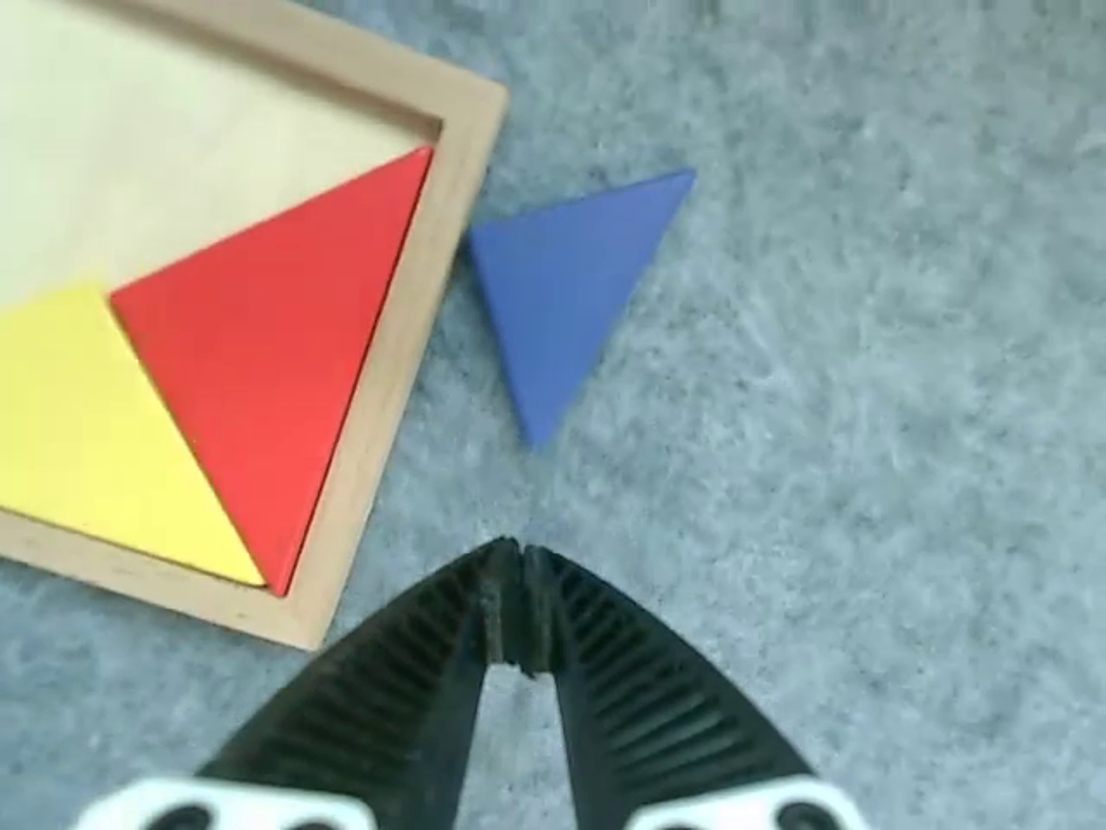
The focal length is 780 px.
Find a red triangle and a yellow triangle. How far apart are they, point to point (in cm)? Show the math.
Red triangle: pixel (251, 332), depth ≈ 15.1 cm
Yellow triangle: pixel (97, 462), depth ≈ 15.2 cm
Difference in the image plane ≈ 3.9 cm
Depth difference = 15.2 − 15.1 = 0.1 cm
Distance = √(difference in the image plane² + depth difference²) = √(3.9² + 0.1²) = 3.9 cm
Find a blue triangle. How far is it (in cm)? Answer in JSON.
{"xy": [559, 267], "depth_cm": 15.7}
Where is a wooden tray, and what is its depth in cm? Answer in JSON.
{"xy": [289, 102], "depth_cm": 15.1}
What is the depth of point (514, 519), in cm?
16.9
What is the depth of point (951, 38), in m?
0.160
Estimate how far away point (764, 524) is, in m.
0.172
